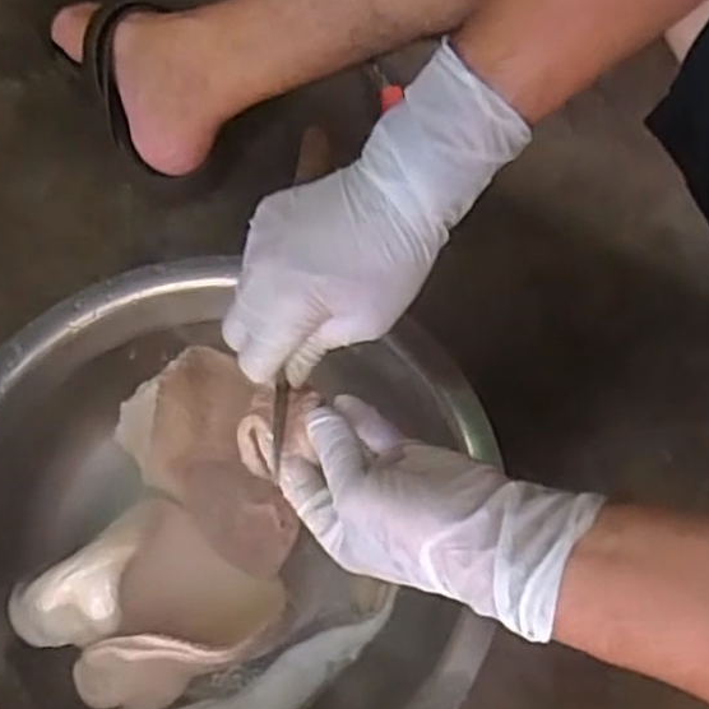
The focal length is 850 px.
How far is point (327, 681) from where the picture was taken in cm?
50.8

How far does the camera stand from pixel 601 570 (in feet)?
1.12

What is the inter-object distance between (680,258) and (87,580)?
0.51m

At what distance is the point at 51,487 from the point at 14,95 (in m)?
0.39

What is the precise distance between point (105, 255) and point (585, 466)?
417 millimetres

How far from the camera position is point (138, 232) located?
2.327 ft

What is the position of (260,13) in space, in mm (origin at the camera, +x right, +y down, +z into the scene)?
(-65, -234, 589)

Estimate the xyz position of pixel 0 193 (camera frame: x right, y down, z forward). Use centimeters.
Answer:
(-30.8, -14.0, 74.0)

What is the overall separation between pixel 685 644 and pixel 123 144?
0.58 metres

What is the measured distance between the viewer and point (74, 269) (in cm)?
69.4

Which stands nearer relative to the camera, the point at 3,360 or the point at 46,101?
the point at 3,360

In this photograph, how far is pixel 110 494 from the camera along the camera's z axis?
578 mm

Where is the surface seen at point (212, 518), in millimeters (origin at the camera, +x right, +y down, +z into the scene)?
(-89, 103, 532)

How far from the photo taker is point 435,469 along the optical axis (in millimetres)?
409

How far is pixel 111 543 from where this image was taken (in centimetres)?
50.0

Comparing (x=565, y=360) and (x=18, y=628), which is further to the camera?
(x=565, y=360)

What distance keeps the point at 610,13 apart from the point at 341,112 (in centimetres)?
44.1

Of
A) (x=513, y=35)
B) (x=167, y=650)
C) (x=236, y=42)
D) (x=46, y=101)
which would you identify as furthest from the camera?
(x=46, y=101)

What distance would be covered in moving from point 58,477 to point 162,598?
0.13 metres

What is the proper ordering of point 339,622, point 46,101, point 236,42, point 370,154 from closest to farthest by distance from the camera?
1. point 370,154
2. point 339,622
3. point 236,42
4. point 46,101

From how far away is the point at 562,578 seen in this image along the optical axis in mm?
350

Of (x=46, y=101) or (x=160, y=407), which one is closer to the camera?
(x=160, y=407)

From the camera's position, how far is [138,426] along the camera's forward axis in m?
0.56
